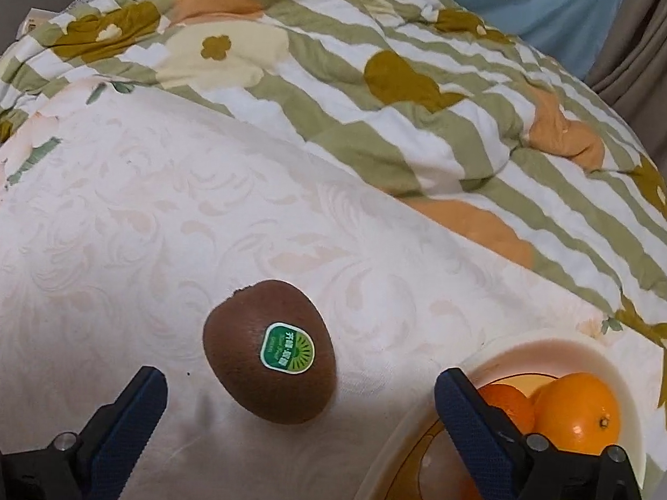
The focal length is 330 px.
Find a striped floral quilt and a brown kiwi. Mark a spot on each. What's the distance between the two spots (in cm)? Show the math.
Striped floral quilt: at (352, 52), depth ~ 48.2 cm
Brown kiwi: at (270, 356), depth ~ 12.1 cm
Offset across the image ~ 44.6 cm
Depth offset = 48.2 - 12.1 = 36.1 cm
Straight-line distance = sqrt(offset across the image**2 + depth offset**2) = sqrt(44.6**2 + 36.1**2) = 57.4 cm
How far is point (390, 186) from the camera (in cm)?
37.6
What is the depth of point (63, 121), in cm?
24.1
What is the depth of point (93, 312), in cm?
17.0
